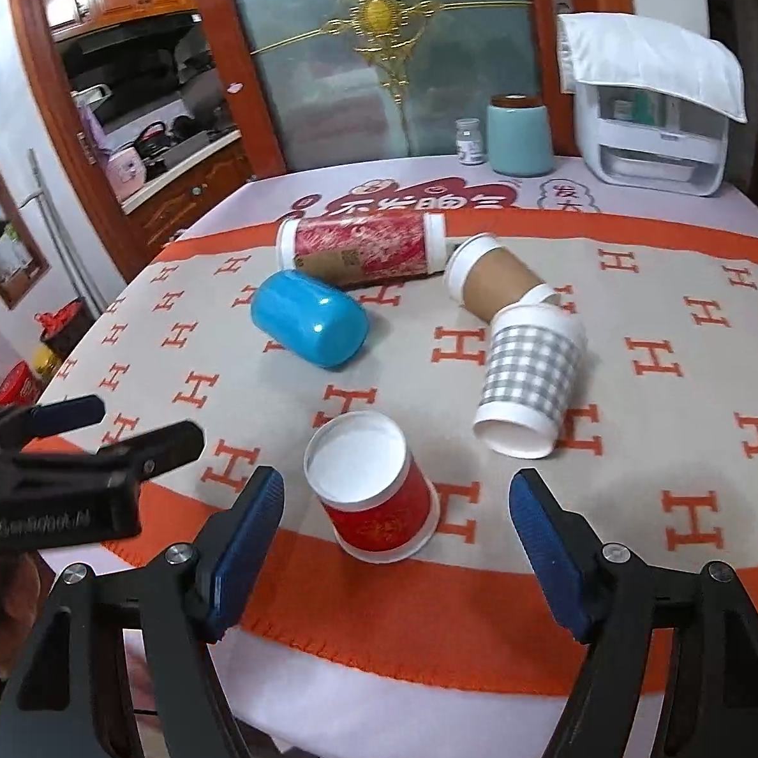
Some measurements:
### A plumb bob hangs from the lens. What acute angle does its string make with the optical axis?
~43°

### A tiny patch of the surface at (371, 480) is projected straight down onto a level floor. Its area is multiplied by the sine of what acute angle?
~88°

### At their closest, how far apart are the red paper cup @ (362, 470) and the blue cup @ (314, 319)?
~11.3cm

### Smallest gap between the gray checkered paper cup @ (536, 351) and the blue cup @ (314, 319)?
~11.4cm

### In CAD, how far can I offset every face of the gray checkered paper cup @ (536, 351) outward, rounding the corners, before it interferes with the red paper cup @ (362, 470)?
~4.7cm

